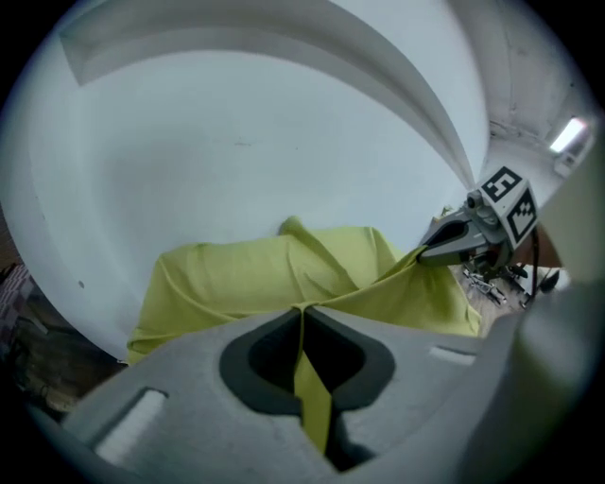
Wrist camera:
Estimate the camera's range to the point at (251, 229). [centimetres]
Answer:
49.9 centimeters.
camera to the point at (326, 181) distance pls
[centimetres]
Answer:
52.7 centimeters.
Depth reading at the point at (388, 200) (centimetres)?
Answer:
75.0 centimeters.
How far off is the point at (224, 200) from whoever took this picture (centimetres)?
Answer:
41.1 centimeters.
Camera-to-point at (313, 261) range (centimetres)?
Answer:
39.9 centimeters.
